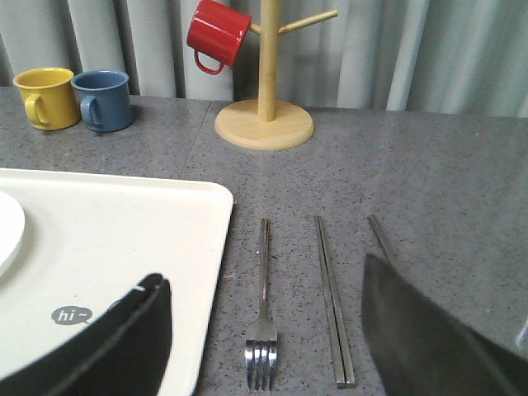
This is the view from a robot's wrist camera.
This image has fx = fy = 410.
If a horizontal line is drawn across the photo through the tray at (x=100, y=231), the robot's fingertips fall below it.
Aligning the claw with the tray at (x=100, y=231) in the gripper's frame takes 167 mm left and 113 mm down.
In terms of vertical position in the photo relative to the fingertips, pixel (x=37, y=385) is further down.
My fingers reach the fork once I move 5 mm left, 151 mm down and 165 mm forward.
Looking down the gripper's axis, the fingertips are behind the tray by 270 mm.
